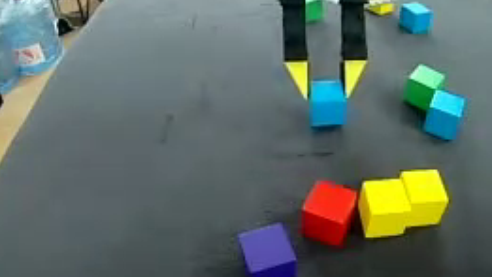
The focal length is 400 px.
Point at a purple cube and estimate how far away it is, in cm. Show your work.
Location: (268, 249)
Edge pixels: (245, 264), (292, 250)
Size in pixels = sqrt((292 - 245)^2 + (264 - 250)^2) = 49 px
True size ≈ 3.1 cm
Distance from the camera = focal length * true size / size in pixels = 400 * 3.1 / 49 = 25.3 cm
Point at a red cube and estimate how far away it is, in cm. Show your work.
Location: (330, 206)
Edge pixels: (318, 241), (336, 185)
Size in pixels = sqrt((336 - 318)^2 + (241 - 185)^2) = 59 px
True size ≈ 4.1 cm
Distance from the camera = focal length * true size / size in pixels = 400 * 4.1 / 59 = 27.8 cm
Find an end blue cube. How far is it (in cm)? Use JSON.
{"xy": [415, 14], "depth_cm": 45.8}
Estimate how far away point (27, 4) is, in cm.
169.6
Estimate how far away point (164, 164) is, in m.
0.344
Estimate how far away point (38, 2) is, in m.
1.738
